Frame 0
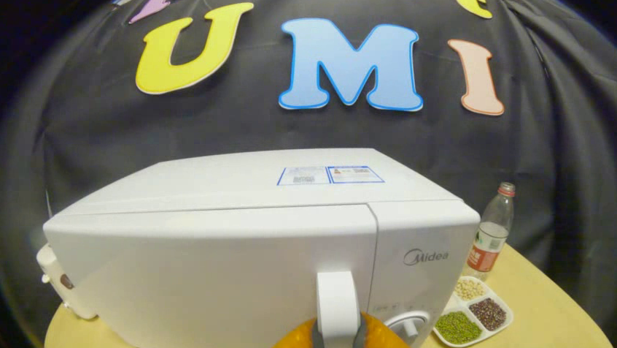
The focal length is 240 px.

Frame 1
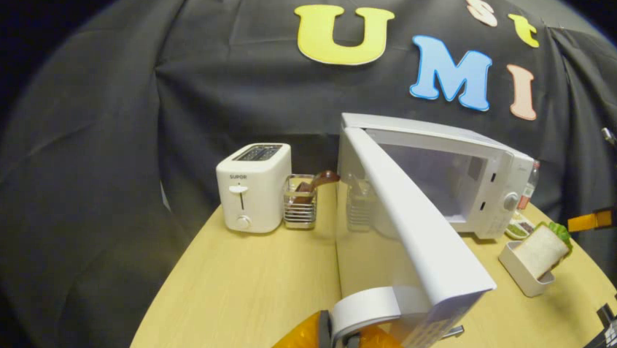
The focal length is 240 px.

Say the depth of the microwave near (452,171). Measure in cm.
The camera is 57.1 centimetres from the microwave near (452,171).
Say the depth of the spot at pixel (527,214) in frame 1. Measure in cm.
The camera is 56.9 centimetres from the spot at pixel (527,214) in frame 1.
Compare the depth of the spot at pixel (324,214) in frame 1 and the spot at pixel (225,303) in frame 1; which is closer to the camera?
Going with the spot at pixel (225,303) in frame 1.
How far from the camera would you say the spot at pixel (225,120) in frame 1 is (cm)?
I'd say 73.6 centimetres.
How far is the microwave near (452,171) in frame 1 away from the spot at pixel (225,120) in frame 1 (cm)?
Around 72.2 centimetres.
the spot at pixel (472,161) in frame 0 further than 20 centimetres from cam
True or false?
True
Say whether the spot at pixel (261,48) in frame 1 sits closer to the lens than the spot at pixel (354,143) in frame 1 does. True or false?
False
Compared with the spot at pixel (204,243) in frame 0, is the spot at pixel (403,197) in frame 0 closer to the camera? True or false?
False
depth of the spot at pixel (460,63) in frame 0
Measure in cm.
About 49.3 centimetres from the camera.
